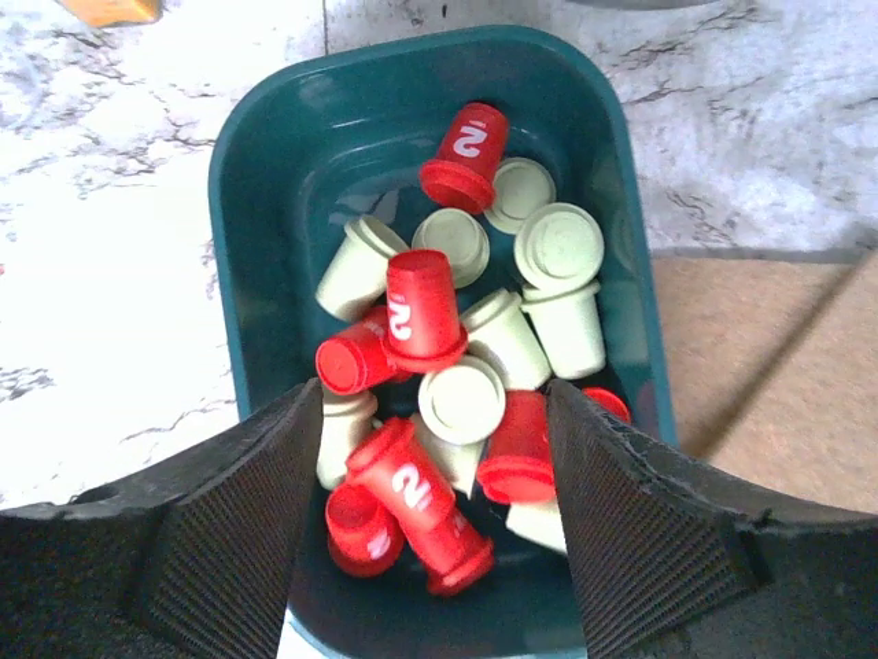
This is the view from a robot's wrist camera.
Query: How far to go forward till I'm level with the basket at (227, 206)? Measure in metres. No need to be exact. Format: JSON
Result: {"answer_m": 0.09}
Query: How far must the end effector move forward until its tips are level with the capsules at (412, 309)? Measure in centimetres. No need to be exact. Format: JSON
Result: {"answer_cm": 6}
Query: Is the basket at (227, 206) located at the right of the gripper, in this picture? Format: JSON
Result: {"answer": false}
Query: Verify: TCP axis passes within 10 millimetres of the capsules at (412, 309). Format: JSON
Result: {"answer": false}
